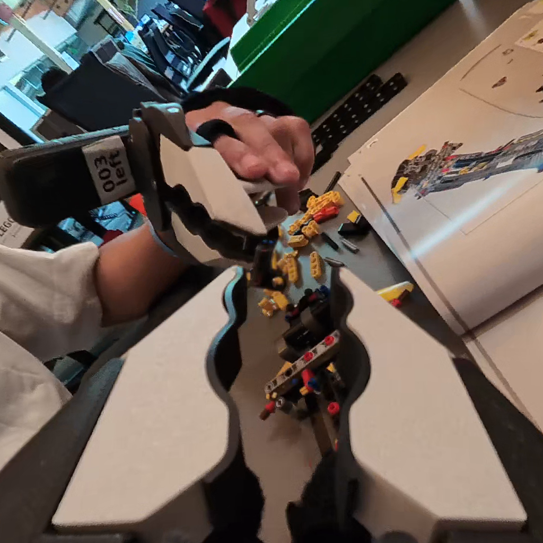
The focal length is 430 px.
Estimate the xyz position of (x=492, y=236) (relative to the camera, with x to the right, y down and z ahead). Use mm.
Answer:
(106, -16, 201)

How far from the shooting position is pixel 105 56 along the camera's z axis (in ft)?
10.86

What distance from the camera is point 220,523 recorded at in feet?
0.23

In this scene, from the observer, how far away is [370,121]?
1.490 ft

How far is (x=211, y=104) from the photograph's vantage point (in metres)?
0.30

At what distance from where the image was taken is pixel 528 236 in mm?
191

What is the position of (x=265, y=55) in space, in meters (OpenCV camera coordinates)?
(-0.004, -0.238, 0.508)

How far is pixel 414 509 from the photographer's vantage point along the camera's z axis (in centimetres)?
6.0

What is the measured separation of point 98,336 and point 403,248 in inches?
16.18

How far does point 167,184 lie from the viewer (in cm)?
25.6

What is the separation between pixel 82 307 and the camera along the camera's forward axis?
48.7 cm

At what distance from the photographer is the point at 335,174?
0.43 m

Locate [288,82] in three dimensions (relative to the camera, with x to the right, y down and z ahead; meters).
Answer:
(0.021, -0.219, 0.529)
